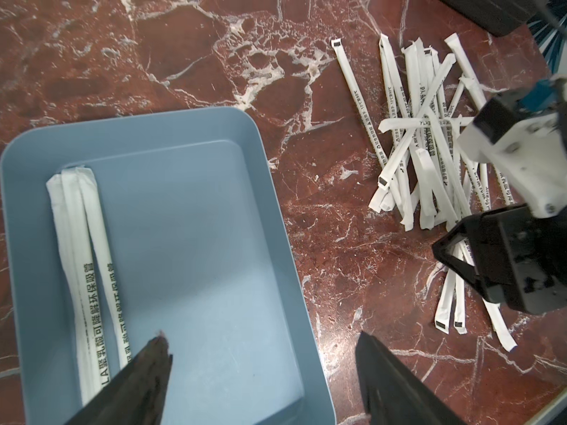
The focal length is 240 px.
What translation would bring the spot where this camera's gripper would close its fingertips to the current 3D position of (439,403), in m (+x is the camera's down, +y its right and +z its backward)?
(-0.004, 0.048, 0.030)

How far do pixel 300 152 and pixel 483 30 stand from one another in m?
0.400

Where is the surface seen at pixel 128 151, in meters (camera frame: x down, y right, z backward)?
(-0.050, -0.138, -0.200)

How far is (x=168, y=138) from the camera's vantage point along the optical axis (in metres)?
0.206

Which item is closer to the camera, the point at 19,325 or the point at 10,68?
the point at 19,325

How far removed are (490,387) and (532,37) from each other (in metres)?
0.535

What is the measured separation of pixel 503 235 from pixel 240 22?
31.9 centimetres

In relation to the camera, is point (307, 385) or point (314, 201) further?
point (314, 201)

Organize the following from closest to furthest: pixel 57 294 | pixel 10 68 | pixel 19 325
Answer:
pixel 19 325 → pixel 57 294 → pixel 10 68

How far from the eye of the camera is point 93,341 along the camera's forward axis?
16.6cm

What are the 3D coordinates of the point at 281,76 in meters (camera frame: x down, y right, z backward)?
(-0.146, -0.003, -0.275)

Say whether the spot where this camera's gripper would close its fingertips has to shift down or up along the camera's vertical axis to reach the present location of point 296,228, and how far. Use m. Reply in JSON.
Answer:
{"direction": "up", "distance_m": 0.035}

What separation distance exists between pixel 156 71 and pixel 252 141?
12.1 centimetres

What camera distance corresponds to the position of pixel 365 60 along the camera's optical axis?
32.0cm

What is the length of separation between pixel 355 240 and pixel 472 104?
0.276 m

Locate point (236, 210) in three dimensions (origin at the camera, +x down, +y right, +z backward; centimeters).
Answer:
(-0.2, -4.6, -22.7)

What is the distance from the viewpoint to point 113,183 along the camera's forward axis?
19.5 centimetres

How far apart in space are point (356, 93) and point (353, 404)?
307 millimetres

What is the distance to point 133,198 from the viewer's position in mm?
198

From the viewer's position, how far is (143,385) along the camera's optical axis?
73mm

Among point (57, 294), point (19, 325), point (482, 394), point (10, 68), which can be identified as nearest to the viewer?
point (19, 325)

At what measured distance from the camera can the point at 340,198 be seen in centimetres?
26.6

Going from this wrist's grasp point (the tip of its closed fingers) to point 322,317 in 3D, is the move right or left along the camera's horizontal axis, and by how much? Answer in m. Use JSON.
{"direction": "right", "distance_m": 0.044}

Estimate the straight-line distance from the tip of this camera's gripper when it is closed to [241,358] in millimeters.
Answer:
130

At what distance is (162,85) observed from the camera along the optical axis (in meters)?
0.229

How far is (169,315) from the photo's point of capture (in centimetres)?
19.0

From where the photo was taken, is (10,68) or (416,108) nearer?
(10,68)
